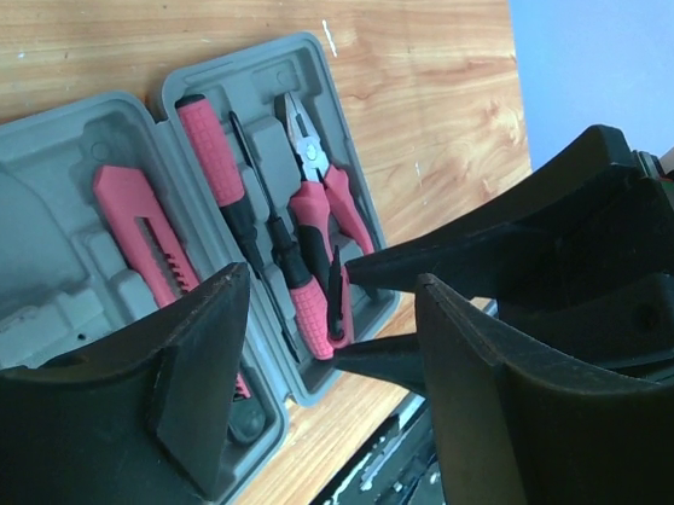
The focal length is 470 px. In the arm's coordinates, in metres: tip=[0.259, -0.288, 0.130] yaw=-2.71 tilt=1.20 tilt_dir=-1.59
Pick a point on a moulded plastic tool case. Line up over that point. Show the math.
Moulded plastic tool case: pixel (39, 282)
Where the gripper would land: (162, 274)
Offset right in the picture ≈ -0.048 m
Offset up in the picture ≈ -0.004 m
Picture right, in the arm's axes = (cos(yaw), sin(yaw)) = (cos(-2.71), sin(-2.71)) = (-0.908, -0.418)
Picture up, in the arm's axes = (-sin(yaw), cos(yaw)) = (0.418, -0.908)
Move = offset right × picture right + offset up × picture up = -0.048 × (-0.908, -0.418) + (-0.004) × (0.418, -0.908) = (0.042, 0.024) m
New position = tip + move = (0.259, -0.288) + (0.042, 0.024) = (0.301, -0.264) m
Length of the move = √(0.042² + 0.024²) = 0.048 m
Lined up before moving (within 0.02 m)? 0.048 ≥ 0.02, so no
